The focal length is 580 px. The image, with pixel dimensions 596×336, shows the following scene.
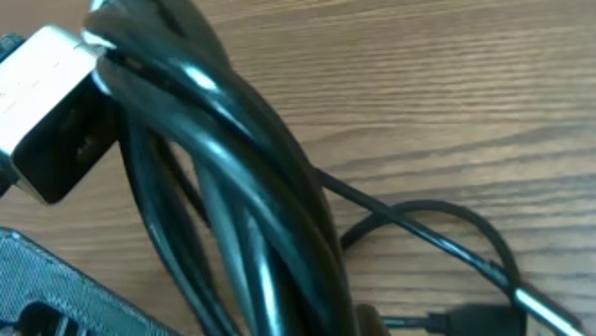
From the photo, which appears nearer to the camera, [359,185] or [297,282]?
[297,282]

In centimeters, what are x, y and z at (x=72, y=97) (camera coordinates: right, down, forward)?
(-6.3, -2.0, 16.9)

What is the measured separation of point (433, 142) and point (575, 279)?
0.299ft

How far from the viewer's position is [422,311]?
24.6 centimetres

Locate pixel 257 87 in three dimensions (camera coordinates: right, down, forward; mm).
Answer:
(-25, -52, 368)

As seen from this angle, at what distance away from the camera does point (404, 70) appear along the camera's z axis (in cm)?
30.9

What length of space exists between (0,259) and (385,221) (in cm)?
17.3

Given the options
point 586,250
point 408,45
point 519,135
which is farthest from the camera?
point 408,45

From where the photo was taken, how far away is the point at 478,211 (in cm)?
25.1

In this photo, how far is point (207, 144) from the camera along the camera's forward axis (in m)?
0.071

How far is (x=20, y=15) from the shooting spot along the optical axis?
63.7cm

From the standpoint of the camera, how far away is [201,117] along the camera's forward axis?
72 millimetres

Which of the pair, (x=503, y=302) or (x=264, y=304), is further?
(x=503, y=302)

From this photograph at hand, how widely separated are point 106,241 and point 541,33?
11.14 inches

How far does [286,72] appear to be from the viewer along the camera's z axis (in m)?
0.360

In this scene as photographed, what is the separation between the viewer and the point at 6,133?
0.521 ft

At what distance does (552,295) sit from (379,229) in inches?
3.24

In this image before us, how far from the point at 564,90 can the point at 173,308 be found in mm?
226

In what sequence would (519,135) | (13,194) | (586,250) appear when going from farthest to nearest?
(13,194) > (519,135) > (586,250)

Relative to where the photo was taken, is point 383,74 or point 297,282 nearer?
point 297,282

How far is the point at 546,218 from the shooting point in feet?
0.766

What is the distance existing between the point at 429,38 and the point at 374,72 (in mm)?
36

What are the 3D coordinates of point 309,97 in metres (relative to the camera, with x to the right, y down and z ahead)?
(0.008, -0.041, 0.339)
